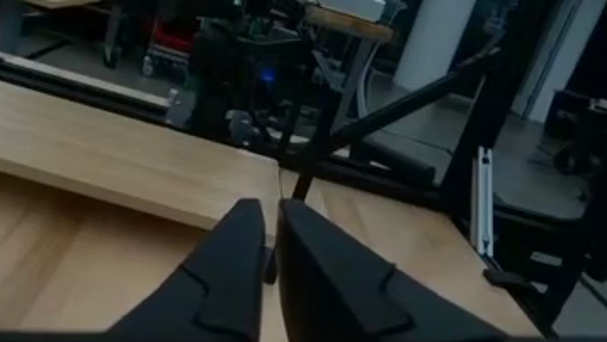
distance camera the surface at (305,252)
85 millimeters
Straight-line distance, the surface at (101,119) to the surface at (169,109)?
155 millimeters
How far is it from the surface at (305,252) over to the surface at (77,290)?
347 millimeters
